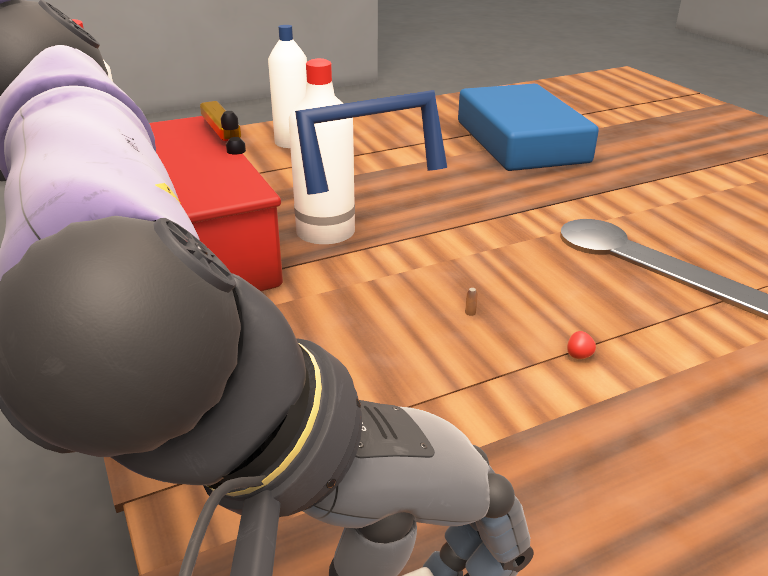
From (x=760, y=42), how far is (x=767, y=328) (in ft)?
9.33

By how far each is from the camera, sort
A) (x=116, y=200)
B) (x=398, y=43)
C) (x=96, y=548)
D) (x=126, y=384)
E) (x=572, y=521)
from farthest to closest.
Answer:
(x=398, y=43), (x=96, y=548), (x=572, y=521), (x=116, y=200), (x=126, y=384)

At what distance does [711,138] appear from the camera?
105.0cm

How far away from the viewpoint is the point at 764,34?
2.96 meters

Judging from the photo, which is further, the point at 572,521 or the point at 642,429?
the point at 642,429

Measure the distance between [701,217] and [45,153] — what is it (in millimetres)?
754

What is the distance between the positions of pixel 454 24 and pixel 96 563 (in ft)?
9.97

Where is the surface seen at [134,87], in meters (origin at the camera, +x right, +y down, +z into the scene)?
(-0.786, -0.632, 2.246)

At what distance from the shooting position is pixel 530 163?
0.94m

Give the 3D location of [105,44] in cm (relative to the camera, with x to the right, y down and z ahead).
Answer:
(-83.9, -73.4, 214.8)

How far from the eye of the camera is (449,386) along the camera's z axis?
1.902ft

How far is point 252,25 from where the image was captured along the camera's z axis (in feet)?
7.59

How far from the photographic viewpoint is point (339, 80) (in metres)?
2.54

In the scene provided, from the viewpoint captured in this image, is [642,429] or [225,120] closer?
[642,429]

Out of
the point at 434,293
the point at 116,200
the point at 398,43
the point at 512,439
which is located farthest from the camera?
the point at 398,43

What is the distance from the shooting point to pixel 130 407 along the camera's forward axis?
0.617 ft

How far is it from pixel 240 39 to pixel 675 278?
1.95m

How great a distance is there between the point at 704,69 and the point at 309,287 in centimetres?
260.3

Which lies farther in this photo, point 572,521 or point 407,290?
point 407,290

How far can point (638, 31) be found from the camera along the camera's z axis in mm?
3296

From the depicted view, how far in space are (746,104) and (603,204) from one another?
1.91 m

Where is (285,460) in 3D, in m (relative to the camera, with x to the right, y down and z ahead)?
(-0.032, 0.056, 0.231)

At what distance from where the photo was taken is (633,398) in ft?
1.87
